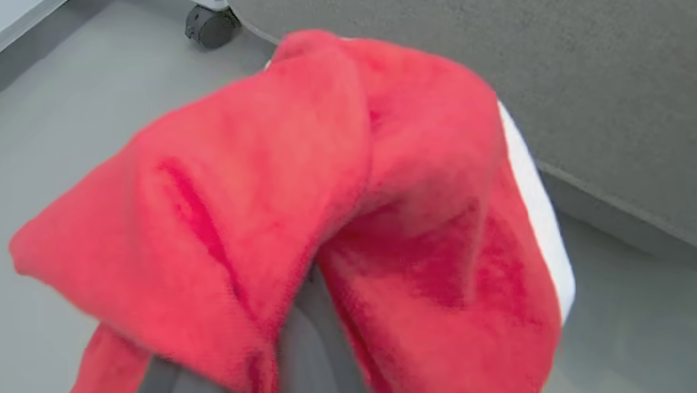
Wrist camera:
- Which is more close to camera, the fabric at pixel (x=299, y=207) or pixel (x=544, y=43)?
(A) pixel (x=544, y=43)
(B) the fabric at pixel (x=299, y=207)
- (B)
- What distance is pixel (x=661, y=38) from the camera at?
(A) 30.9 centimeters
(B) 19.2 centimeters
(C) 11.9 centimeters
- (A)
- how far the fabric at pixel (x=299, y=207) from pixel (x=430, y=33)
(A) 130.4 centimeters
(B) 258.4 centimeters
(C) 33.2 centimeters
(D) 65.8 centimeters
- (C)
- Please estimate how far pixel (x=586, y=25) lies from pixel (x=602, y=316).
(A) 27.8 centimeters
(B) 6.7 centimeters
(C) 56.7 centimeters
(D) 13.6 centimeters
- (A)
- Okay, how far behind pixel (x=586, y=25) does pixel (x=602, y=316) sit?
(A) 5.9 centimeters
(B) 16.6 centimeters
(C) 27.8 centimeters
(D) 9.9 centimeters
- (B)
